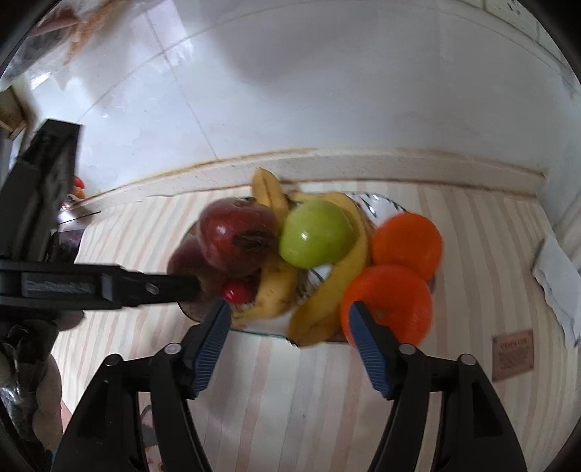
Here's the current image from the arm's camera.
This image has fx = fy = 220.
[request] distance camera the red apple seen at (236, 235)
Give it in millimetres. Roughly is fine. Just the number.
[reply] 148
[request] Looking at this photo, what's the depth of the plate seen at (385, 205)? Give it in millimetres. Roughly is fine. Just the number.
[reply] 222
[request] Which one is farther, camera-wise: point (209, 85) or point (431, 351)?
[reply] point (209, 85)
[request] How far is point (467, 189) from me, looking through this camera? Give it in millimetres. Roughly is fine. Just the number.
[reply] 238
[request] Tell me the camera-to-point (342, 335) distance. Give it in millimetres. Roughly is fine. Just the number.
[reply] 165
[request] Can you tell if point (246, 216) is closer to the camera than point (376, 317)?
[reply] no
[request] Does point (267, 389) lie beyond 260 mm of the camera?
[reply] no
